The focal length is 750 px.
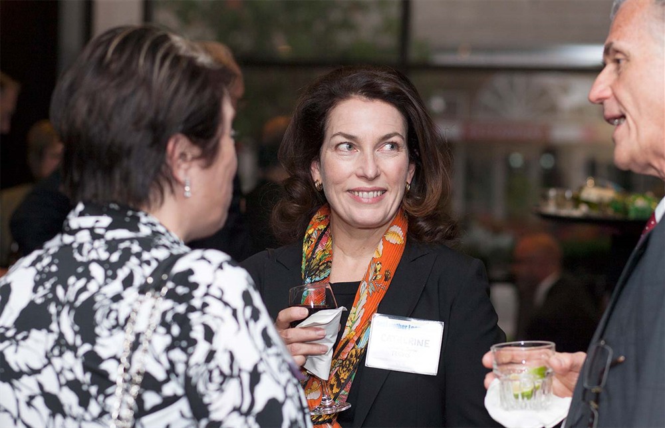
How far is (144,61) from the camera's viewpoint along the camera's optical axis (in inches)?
53.3

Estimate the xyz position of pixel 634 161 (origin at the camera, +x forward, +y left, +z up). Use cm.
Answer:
(170, -68, 12)

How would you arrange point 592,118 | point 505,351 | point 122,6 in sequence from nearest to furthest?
point 505,351 → point 122,6 → point 592,118

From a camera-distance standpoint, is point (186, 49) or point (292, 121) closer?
point (186, 49)

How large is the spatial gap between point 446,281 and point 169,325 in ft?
4.42

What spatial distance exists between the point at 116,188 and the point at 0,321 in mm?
326

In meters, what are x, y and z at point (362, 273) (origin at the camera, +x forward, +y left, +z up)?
(2.61, -0.10, -0.21)

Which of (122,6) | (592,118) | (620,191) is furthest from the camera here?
(592,118)

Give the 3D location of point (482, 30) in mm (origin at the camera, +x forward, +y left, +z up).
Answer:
(7527, -1498, 1833)

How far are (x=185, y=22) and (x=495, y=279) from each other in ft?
13.2

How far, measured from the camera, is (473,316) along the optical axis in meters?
2.36

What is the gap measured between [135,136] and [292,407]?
558 mm

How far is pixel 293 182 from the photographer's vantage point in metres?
2.93

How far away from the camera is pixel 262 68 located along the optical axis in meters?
7.20

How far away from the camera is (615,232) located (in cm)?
472

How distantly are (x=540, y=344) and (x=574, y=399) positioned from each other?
0.19 meters

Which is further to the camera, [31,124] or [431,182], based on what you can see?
[31,124]

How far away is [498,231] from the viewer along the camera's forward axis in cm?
830

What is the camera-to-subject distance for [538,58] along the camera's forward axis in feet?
25.0

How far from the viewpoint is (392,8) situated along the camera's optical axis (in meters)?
7.11

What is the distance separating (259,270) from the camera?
2666 mm

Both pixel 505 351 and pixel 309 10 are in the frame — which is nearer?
pixel 505 351

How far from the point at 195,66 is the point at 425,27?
20.2 feet
